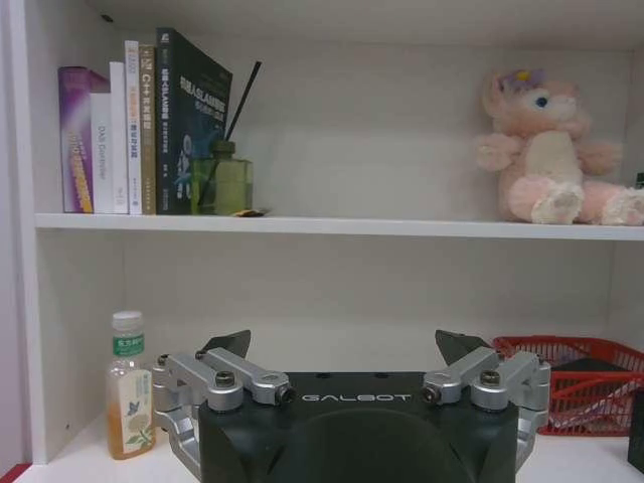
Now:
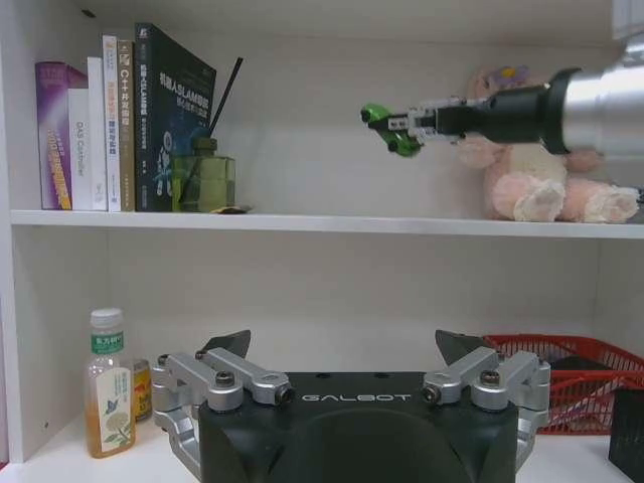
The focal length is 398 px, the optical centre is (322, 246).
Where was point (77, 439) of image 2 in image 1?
[99, 440]
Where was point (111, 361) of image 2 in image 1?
[132, 363]
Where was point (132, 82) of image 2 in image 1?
[154, 86]
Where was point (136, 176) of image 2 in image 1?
[157, 179]
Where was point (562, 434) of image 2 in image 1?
[579, 435]
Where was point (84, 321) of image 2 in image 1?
[106, 323]
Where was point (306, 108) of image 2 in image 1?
[321, 111]
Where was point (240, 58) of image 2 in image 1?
[259, 62]
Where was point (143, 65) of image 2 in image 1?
[165, 70]
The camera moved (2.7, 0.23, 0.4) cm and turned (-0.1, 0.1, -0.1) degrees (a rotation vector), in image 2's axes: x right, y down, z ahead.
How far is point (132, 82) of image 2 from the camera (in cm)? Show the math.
In image 1: (154, 86)
Lens distortion: small
Without the rotation = (154, 86) rotated by (0.1, -0.1, 0.1) degrees = (153, 85)
Shift in x = 153 − 132 = 21 px
Pixels from centre = 153 − 322 = -169 px
Depth = (focal length × move right − pixels from centre × move ahead) ÷ shift = (398 × 2.7 − (-169) × 0.4) ÷ 21 = (1074.6 − (-67.6)) ÷ 21 = 1142.2 ÷ 21 = 54.4 cm
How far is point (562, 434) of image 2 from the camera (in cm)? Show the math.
In image 1: (579, 435)
Lens distortion: small
Without the rotation = (579, 435) rotated by (0.1, -0.1, 0.1) degrees = (577, 434)
Shift in x = 577 − 562 = 15 px
Pixels from centre = 577 − 322 = 255 px
Depth = (focal length × move right − pixels from centre × move ahead) ÷ shift = (398 × 2.7 − 255 × 0.4) ÷ 15 = (1074.6 − 102) ÷ 15 = 972.6 ÷ 15 = 64.8 cm
